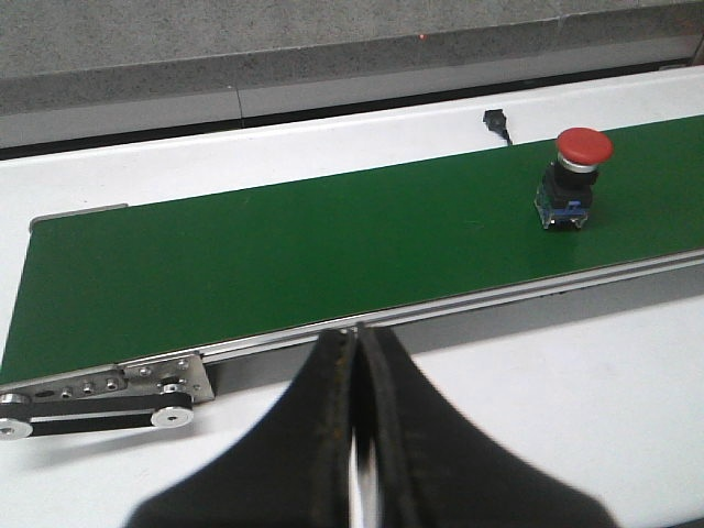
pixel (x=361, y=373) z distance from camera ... 106 mm
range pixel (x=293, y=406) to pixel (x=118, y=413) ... 318 mm
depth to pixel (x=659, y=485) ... 366 mm
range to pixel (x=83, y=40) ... 582 mm
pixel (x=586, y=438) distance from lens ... 387 mm
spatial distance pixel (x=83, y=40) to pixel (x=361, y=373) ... 607 mm
